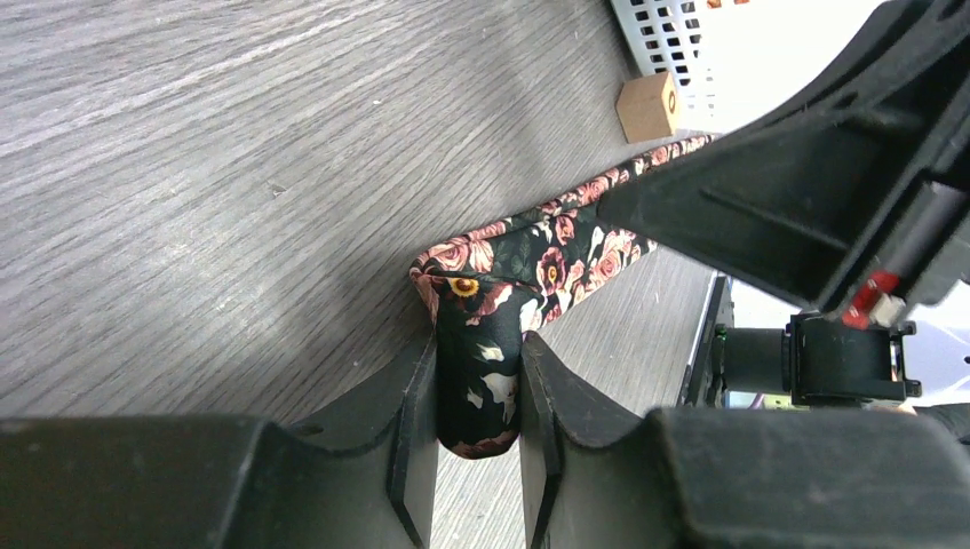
**Lateral shift needed to align the end effector with the white basket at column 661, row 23?**
4.2 inches right.

**What distance along the pointing axis separates the jaws from the white basket?**
8.5 inches.

**Tell me how much farther the gripper must advance to line up with the wooden cube.**
7.5 inches.

**L/R offset to the wooden cube from the tips?**
4.1 inches right.

